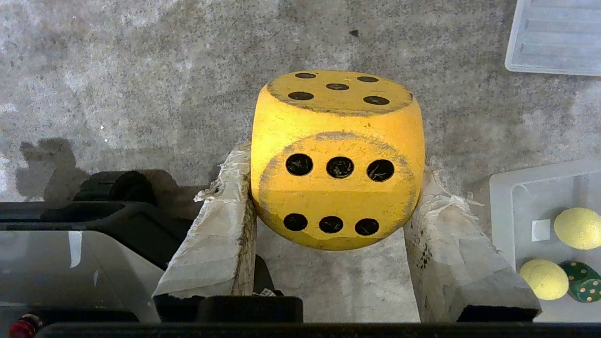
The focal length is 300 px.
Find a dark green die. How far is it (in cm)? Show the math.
Pixel: (584, 281)
Opposite edges: (580, 262), (580, 302)
Span in the image = 302 - 262 = 40 px
Physical span ~ 6.5 cm
Distance from the camera = focal length * physical span / span in the image = 300 * 6.5 / 40 = 48.8 cm
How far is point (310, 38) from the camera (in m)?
0.47
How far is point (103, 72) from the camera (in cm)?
49.9
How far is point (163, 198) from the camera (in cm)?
55.3
